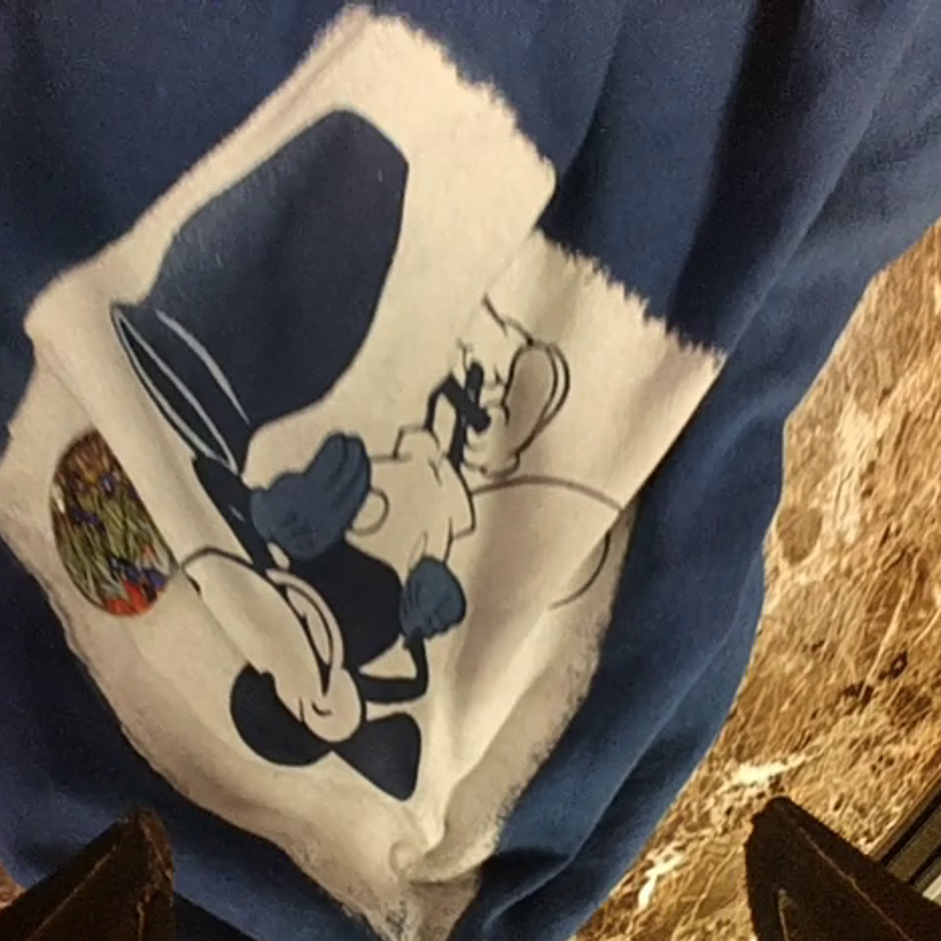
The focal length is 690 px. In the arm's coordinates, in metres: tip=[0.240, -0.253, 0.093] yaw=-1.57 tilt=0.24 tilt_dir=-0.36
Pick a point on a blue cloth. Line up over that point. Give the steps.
Blue cloth: pixel (748, 152)
Going straight down, the gripper lands at: (437, 684)
Error right in the image ≈ 0.073 m
Error up in the image ≈ 0.118 m
Image right, in the arm's axes = (cos(yaw), sin(yaw)) = (cos(-1.57), sin(-1.57)) = (0.001, -1.000)
Image up, in the arm's axes = (-sin(yaw), cos(yaw)) = (1.000, 0.001)
Move = error right × image right + error up × image up = 0.073 × (0.001, -1.000) + 0.118 × (1.000, 0.001) = (0.118, -0.073) m
Goal = tip + move = (0.240, -0.253) + (0.118, -0.073) = (0.358, -0.326) m
Length of the move = √(0.118² + (-0.073)²) = 0.139 m
Lined up already (within 0.02 m)? 0.139 ≥ 0.02, so no
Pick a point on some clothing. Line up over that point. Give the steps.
Clothing: pixel (313, 373)
Going straight down, the gripper lands at: (437, 684)
Error right in the image ≈ -0.022 m
Error up in the image ≈ 0.068 m
Image right, in the arm's axes = (cos(yaw), sin(yaw)) = (cos(-1.57), sin(-1.57)) = (0.001, -1.000)
Image up, in the arm's axes = (-sin(yaw), cos(yaw)) = (1.000, 0.001)
Move = error right × image right + error up × image up = -0.022 × (0.001, -1.000) + 0.068 × (1.000, 0.001) = (0.068, 0.022) m
Goal = tip + move = (0.240, -0.253) + (0.068, 0.022) = (0.308, -0.231) m
Length of the move = √(0.068² + 0.022²) = 0.071 m
Lined up already (within 0.02 m)? 0.071 ≥ 0.02, so no
